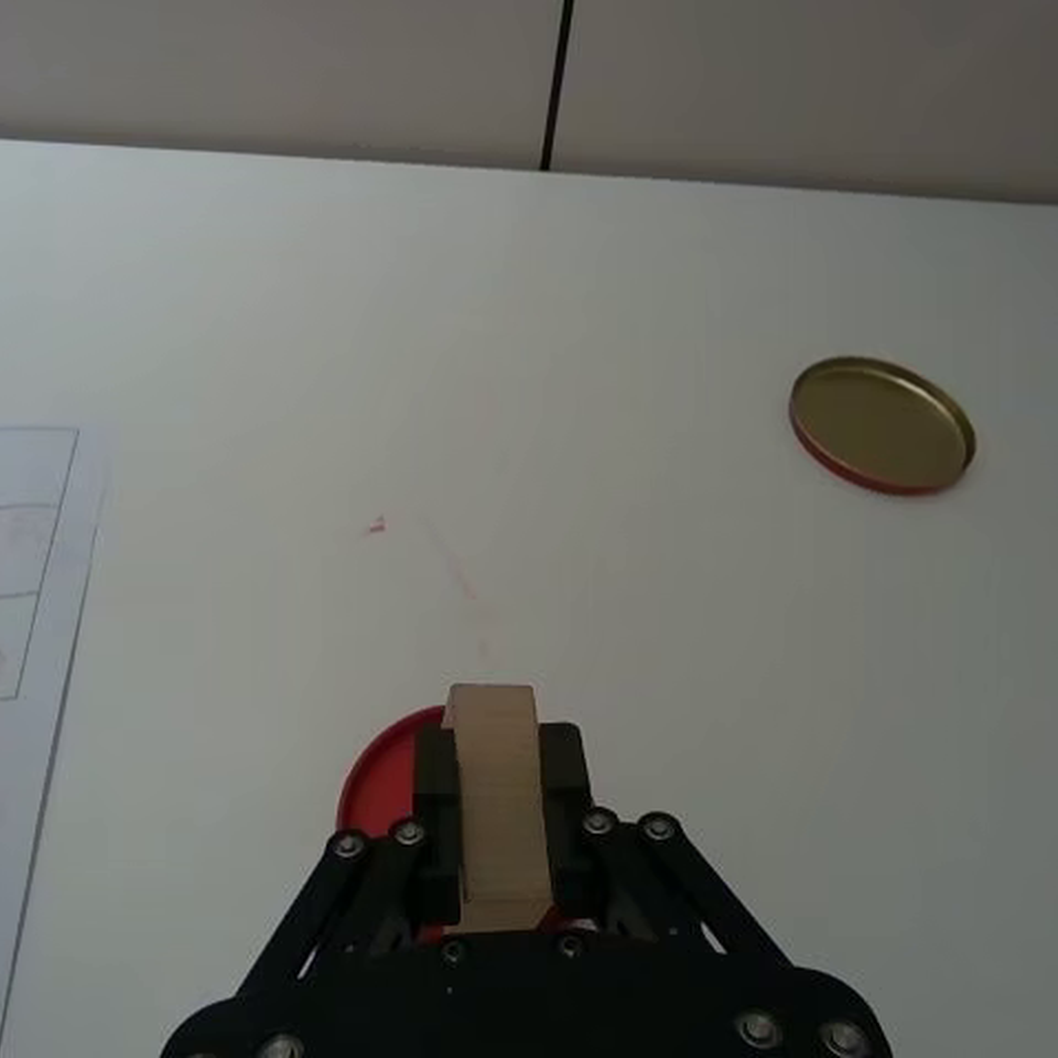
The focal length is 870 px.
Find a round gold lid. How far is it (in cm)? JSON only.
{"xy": [880, 424], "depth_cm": 32.9}
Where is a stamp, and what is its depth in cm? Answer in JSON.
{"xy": [497, 821], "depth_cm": 16.0}
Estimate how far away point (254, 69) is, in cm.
37.8
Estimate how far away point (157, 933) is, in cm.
20.7
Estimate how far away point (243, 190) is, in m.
0.383
